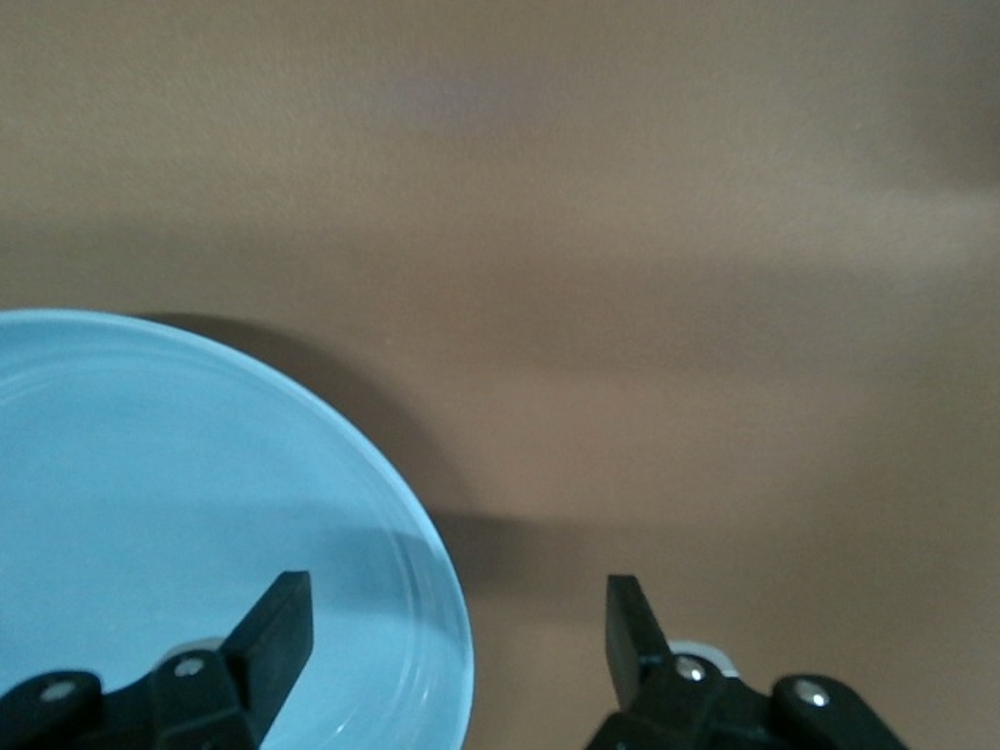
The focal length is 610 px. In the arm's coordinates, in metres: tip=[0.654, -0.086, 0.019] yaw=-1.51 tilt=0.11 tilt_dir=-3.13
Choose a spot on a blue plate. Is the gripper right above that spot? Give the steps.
Blue plate: at (175, 475)
Going straight down, the gripper lands at: (464, 594)
Offset right in the picture ≈ -0.083 m
Offset up in the picture ≈ 0.031 m
Picture right, in the arm's axes = (cos(yaw), sin(yaw)) = (cos(-1.51), sin(-1.51)) = (0.061, -0.998)
Picture up, in the arm's axes = (-sin(yaw), cos(yaw)) = (0.998, 0.061)
Move = offset right * picture right + offset up * picture up = -0.083 * (0.061, -0.998) + 0.031 * (0.998, 0.061) = (0.026, 0.085) m
Goal = tip + move = (0.654, -0.086) + (0.026, 0.085) = (0.680, -0.001) m
Distance to move = sqrt(0.026^2 + 0.085^2) = 0.089 m
Lined up (within 0.02 m)? 0.089 >= 0.02, so no
